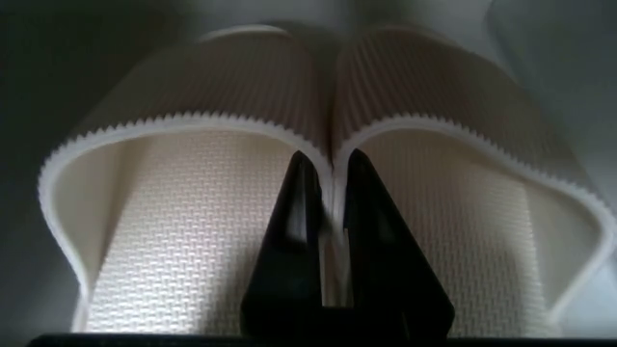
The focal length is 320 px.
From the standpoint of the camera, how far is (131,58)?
0.801ft

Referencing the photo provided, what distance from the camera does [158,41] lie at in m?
0.259

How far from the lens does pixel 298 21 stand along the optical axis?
0.855ft
